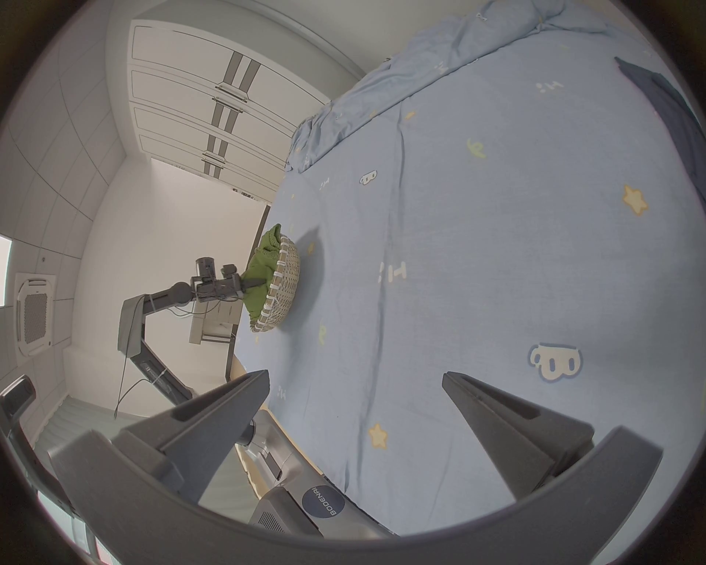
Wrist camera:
depth of pixel <526, 260>
No need to be exact. Write numbers in words.
Answer:
fifteen centimetres
How much distance lies between pixel <436, 185> and pixel <197, 216>, point to point? No need to be exact. Write numbers in words.
Answer:
three hundred forty-three centimetres
How much distance separates the camera from pixel <478, 374>? No need to be exact. Write numbers in words.
Answer:
sixteen centimetres
how far is it pixel <327, 223> to pixel <478, 374>
No need to be exact. Write numbers in words.
Answer:
forty-four centimetres
Which of the two, pixel <470, 357> or pixel <327, 223>, is further from the camera?
Answer:
pixel <327, 223>
